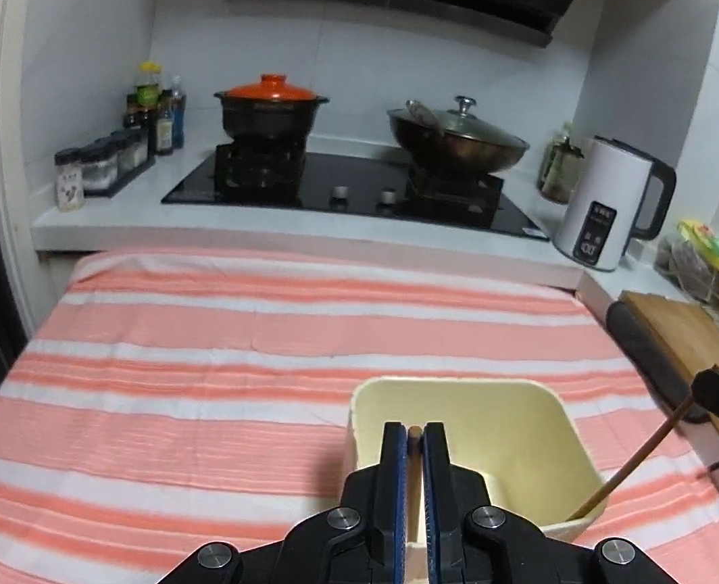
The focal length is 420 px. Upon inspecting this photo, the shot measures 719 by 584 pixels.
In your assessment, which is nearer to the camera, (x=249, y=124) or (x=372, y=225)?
(x=372, y=225)

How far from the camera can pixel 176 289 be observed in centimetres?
55.9

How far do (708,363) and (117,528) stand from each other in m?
0.743

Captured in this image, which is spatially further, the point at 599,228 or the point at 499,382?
the point at 599,228

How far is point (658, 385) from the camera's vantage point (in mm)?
465

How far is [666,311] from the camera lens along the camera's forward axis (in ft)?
1.843

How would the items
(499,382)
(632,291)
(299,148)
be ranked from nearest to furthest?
(499,382)
(632,291)
(299,148)

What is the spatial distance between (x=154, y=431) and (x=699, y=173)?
109.6 centimetres

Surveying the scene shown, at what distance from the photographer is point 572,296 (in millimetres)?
717

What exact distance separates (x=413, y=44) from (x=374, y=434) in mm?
1062

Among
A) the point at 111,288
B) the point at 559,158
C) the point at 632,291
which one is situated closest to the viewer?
the point at 111,288

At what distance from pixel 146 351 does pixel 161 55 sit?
3.087 feet

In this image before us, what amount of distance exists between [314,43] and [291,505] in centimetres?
108.0

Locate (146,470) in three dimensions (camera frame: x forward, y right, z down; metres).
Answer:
(0.319, -0.198, 0.155)

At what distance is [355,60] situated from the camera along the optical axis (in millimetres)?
1014

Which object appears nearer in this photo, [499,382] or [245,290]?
[499,382]

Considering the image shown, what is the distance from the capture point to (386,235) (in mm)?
678

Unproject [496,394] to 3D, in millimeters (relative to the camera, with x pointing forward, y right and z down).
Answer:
(302, 105, 78)

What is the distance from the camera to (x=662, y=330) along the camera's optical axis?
1.645 feet

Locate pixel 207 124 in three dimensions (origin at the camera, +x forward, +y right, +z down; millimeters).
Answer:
(1070, -442, -480)

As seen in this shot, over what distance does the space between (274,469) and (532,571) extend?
33.1cm

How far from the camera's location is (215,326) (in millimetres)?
505

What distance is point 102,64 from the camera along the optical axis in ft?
2.317
